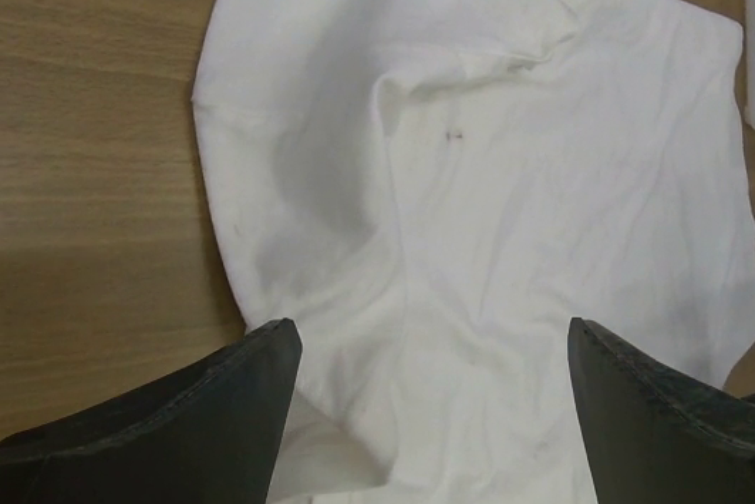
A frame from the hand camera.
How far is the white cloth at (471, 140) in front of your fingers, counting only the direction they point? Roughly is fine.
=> 19 centimeters
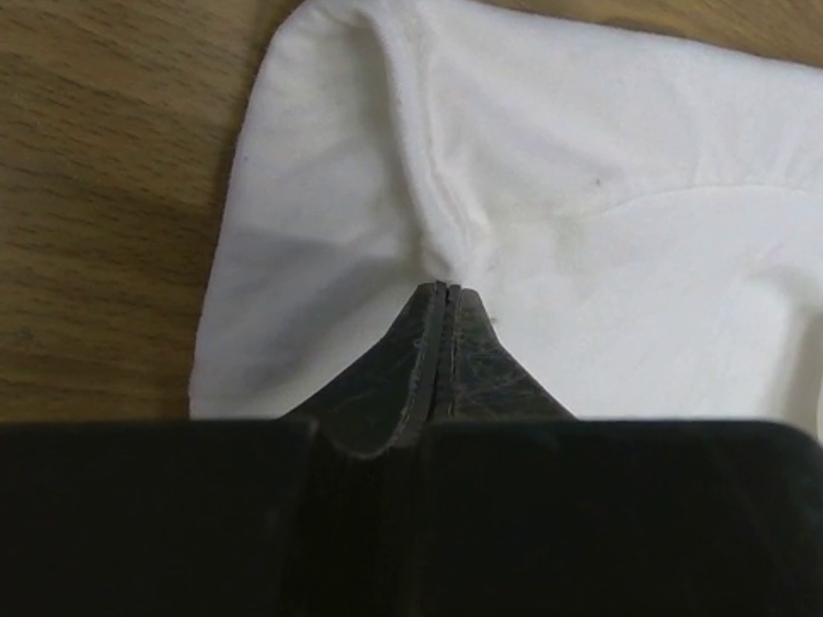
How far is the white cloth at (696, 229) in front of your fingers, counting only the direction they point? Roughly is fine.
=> 5 centimeters
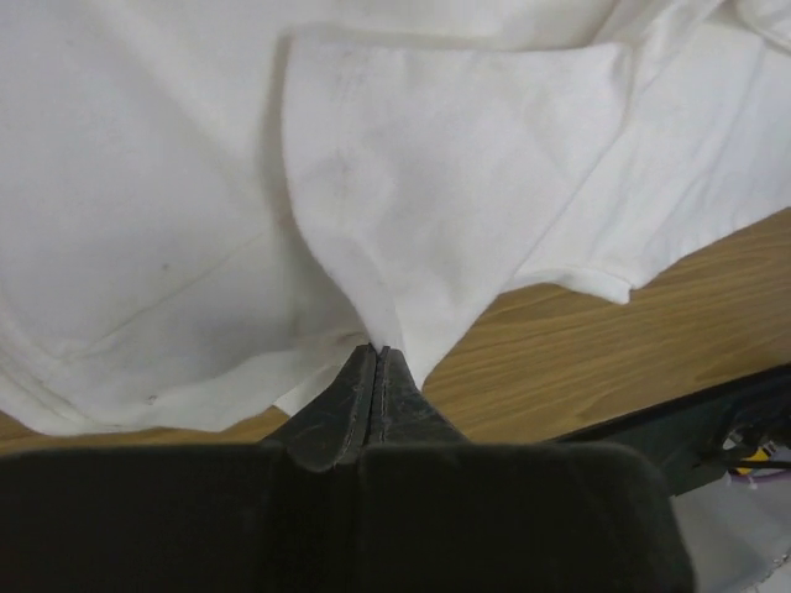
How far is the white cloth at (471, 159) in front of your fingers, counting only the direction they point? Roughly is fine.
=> 5 centimeters
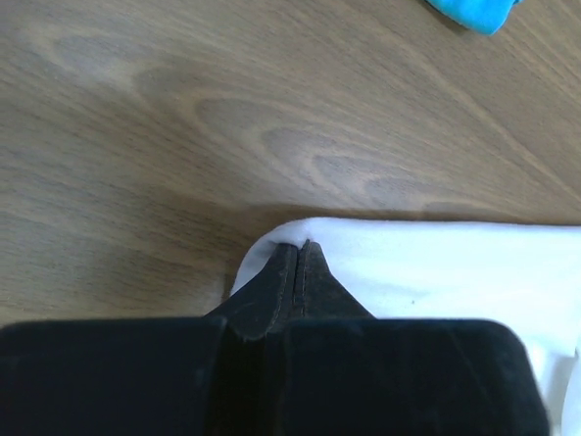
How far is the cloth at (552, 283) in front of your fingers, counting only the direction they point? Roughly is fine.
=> 2 centimeters
